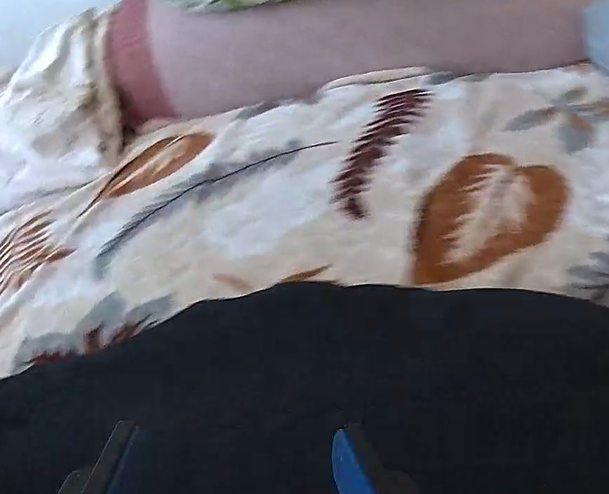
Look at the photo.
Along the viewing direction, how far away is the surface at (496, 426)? roughly 0.164 meters
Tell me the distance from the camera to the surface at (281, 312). roughly 0.232 meters
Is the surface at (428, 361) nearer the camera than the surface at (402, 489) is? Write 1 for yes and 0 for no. 0
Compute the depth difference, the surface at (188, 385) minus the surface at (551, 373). roughly 0.040 meters
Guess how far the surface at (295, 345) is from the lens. roughly 0.217 meters
